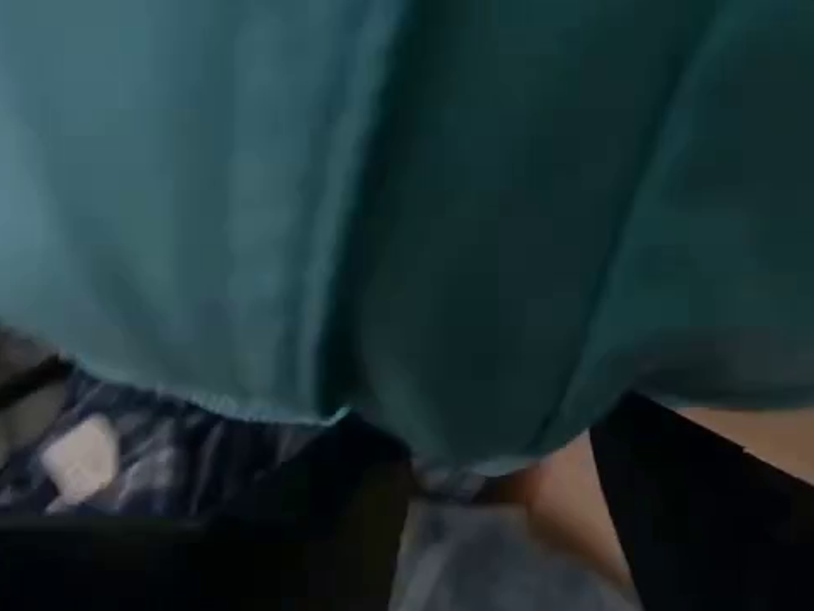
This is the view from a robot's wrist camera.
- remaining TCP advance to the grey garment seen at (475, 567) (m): 0.075
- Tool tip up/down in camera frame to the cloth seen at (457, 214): up
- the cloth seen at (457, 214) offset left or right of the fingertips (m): 0.009 left
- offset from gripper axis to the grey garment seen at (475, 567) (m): 0.001 right, then 0.121 down
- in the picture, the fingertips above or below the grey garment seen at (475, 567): above
